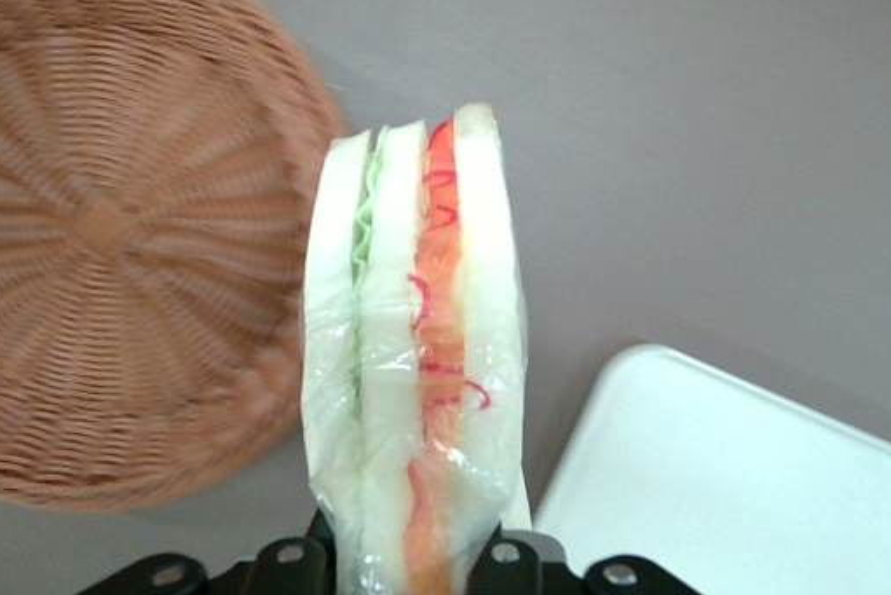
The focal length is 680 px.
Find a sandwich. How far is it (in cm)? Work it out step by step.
Location: (412, 398)
Edge pixels: (302, 400), (523, 396)
Size in the image = √((523 − 302)² + (400 − 396)²) = 221 px
Real size ≈ 4.7 cm
Depth = focal length × real size / size in the image = 680 × 4.7 / 221 = 14.5 cm
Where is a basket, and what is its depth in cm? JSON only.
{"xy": [81, 222], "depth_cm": 37.5}
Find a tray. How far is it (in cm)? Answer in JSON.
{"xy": [778, 517], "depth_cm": 43.1}
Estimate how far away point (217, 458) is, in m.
0.355
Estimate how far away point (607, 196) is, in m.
0.403
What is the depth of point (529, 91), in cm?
39.3
